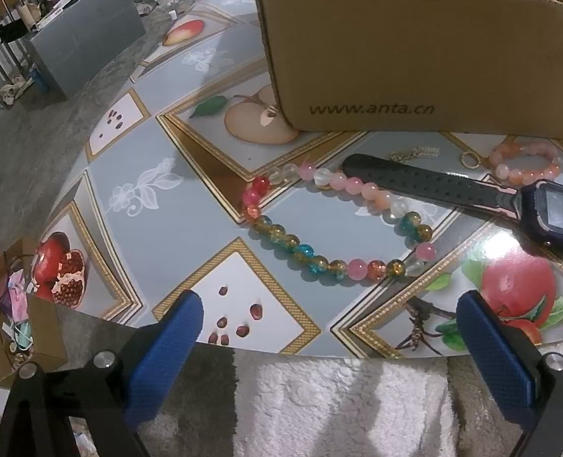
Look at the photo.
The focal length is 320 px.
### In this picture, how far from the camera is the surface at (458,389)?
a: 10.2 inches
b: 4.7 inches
b

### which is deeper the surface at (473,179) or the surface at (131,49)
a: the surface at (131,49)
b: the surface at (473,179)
a

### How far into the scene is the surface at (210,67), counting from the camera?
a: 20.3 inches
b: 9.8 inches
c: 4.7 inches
b

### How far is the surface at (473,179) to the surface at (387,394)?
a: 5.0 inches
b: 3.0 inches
a

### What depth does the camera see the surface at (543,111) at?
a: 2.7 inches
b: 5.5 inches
b

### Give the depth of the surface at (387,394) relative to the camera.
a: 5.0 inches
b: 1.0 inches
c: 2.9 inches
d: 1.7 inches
a

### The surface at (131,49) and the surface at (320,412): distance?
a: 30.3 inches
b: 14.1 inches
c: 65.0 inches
c

